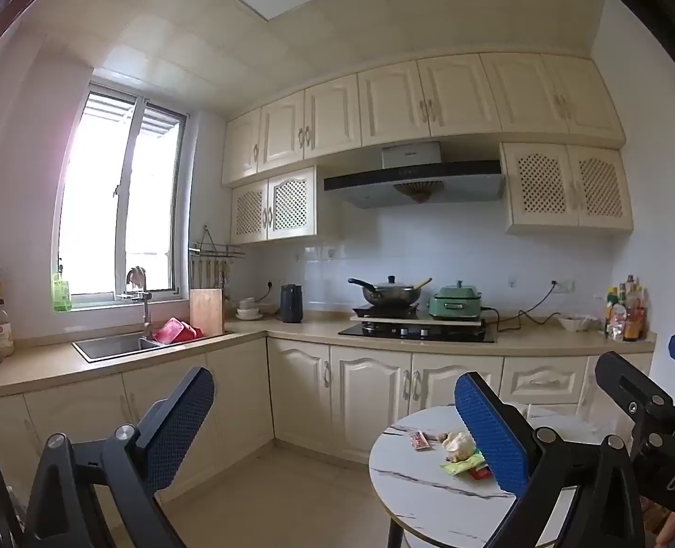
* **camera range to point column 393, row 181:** 1351 mm
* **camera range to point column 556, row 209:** 1108 mm
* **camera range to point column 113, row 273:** 1379 mm
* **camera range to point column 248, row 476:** 1207 mm
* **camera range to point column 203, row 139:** 1847 mm
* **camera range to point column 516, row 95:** 1062 mm
